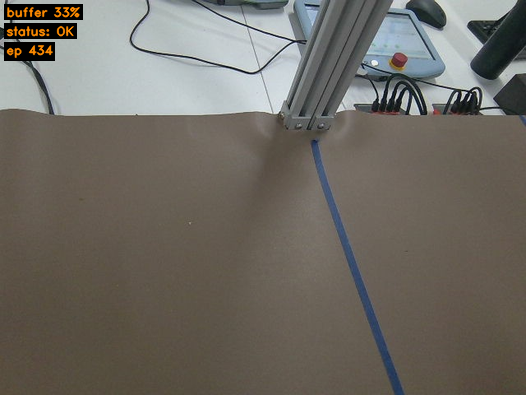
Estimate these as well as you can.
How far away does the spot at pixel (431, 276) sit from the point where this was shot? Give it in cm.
approx. 43.6 centimeters
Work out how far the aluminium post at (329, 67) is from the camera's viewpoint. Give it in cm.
approx. 42.8 centimeters
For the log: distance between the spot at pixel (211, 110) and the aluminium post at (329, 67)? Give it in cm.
approx. 26.8 centimeters
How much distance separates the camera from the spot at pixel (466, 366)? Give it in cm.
approx. 38.7 centimeters
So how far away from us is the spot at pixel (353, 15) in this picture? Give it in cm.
approx. 37.9 centimeters
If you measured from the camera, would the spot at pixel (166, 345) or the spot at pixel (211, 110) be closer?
the spot at pixel (166, 345)
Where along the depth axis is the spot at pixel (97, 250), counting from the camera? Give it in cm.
approx. 37.0 centimeters
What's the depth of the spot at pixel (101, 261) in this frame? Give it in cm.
approx. 36.6 centimeters
